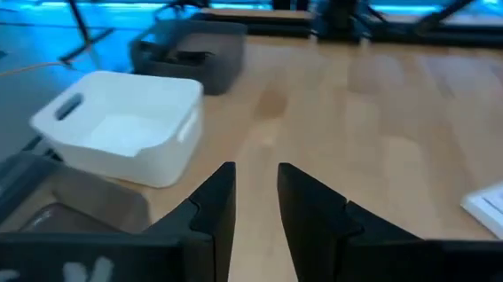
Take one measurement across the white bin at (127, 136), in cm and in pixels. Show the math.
Physical size ≈ 21.8 cm
Edge pixels: (29, 120), (200, 136)
Size in the image = √((200 - 29)² + (136 - 120)²) = 172 px
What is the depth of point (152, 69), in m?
0.53
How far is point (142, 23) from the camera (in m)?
3.28
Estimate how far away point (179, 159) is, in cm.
36.0
